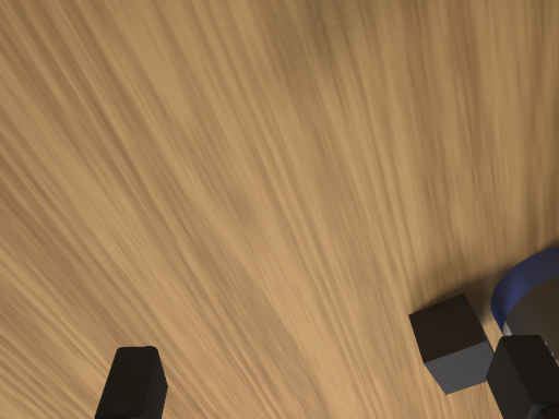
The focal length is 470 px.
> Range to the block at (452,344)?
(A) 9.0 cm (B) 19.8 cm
(B) 19.8 cm
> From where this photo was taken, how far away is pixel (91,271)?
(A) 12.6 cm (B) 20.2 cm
(B) 20.2 cm
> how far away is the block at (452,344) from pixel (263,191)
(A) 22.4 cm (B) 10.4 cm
(B) 10.4 cm
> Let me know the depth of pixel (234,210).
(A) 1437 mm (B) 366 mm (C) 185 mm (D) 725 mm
(C) 185 mm
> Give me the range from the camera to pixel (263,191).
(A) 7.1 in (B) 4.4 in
(A) 7.1 in
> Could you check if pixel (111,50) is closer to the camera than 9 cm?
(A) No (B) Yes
(A) No
